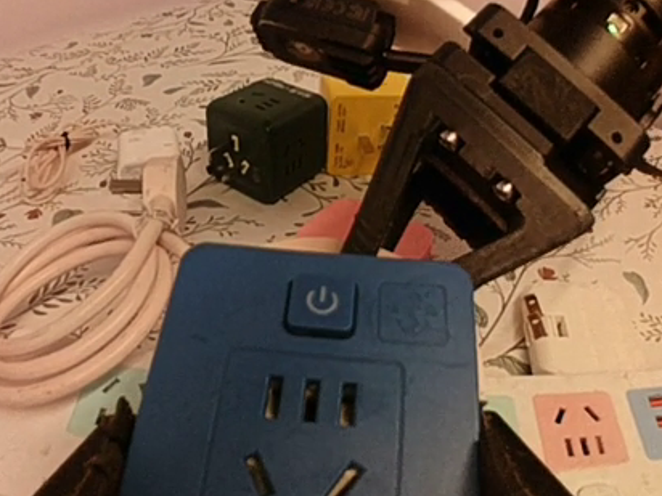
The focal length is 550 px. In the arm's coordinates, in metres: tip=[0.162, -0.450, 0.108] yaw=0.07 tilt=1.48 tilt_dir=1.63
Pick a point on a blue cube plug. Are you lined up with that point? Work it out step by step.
Blue cube plug: at (304, 392)
Going straight down, the gripper lands at: (300, 444)
Gap right in the image ≈ 0.000 m
Gap up in the image ≈ 0.000 m
Image right, in the arm's axes = (cos(yaw), sin(yaw)) = (cos(0.07), sin(0.07)) = (0.998, 0.070)
Image up, in the arm's axes = (-sin(yaw), cos(yaw)) = (-0.070, 0.998)
Move = gap right * image right + gap up * image up = 0.000 * (0.998, 0.070) + 0.000 * (-0.070, 0.998) = (0.000, 0.000) m
Goal = tip + move = (0.162, -0.450) + (0.000, 0.000) = (0.162, -0.450) m
Distance to move = sqrt(0.000^2 + 0.000^2) = 0.000 m
Lined up (within 0.02 m)? 0.000 < 0.02, so yes
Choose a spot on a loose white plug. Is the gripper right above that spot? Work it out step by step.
Loose white plug: at (561, 328)
Going straight down, the gripper lands at: (300, 444)
Gap right in the image ≈ 0.127 m
Gap up in the image ≈ 0.103 m
Image right, in the arm's axes = (cos(yaw), sin(yaw)) = (cos(0.07), sin(0.07)) = (0.998, 0.070)
Image up, in the arm's axes = (-sin(yaw), cos(yaw)) = (-0.070, 0.998)
Move = gap right * image right + gap up * image up = 0.127 * (0.998, 0.070) + 0.103 * (-0.070, 0.998) = (0.120, 0.112) m
Goal = tip + move = (0.162, -0.450) + (0.120, 0.112) = (0.282, -0.338) m
Distance to move = sqrt(0.120^2 + 0.112^2) = 0.164 m
Lined up (within 0.02 m)? 0.164 >= 0.02, so no
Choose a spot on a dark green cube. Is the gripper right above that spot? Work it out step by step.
Dark green cube: at (264, 145)
Going straight down, the gripper lands at: (300, 444)
Gap right in the image ≈ -0.017 m
Gap up in the image ≈ 0.223 m
Image right, in the arm's axes = (cos(yaw), sin(yaw)) = (cos(0.07), sin(0.07)) = (0.998, 0.070)
Image up, in the arm's axes = (-sin(yaw), cos(yaw)) = (-0.070, 0.998)
Move = gap right * image right + gap up * image up = -0.017 * (0.998, 0.070) + 0.223 * (-0.070, 0.998) = (-0.033, 0.221) m
Goal = tip + move = (0.162, -0.450) + (-0.033, 0.221) = (0.129, -0.229) m
Distance to move = sqrt((-0.033)^2 + 0.221^2) = 0.223 m
Lined up (within 0.02 m)? 0.223 >= 0.02, so no
